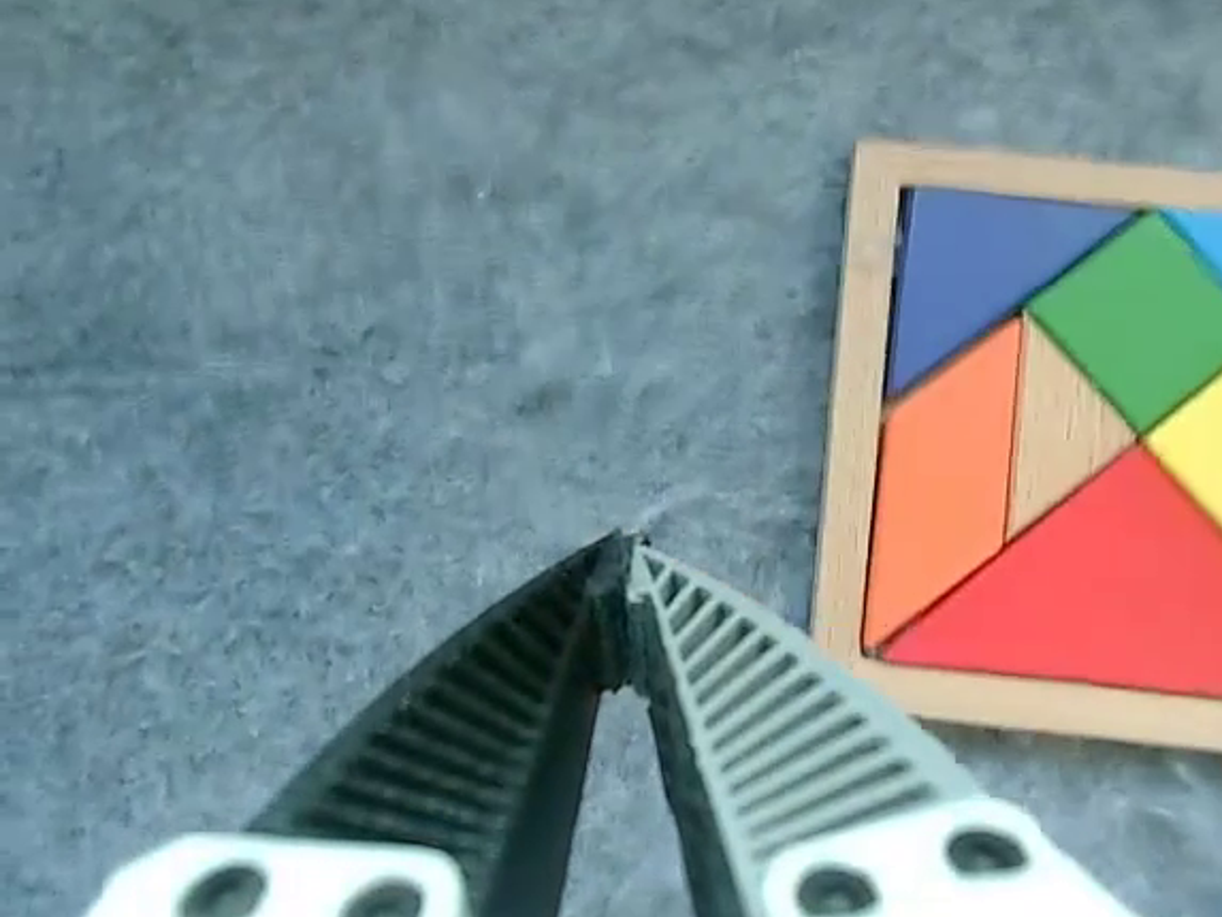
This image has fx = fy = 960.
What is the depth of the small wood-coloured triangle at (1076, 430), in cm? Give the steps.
Physical size ≈ 2.4 cm
Endpoints: (1016, 425), (1135, 435)
Size in pixels = √((1135 − 1016)² + (435 − 425)²) = 119 px
Distance = focal length × physical size / size in pixels = 960 × 2.4 / 119 = 19.4 cm
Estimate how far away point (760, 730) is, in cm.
9.4
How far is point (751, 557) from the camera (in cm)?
20.5
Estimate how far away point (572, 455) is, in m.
0.211
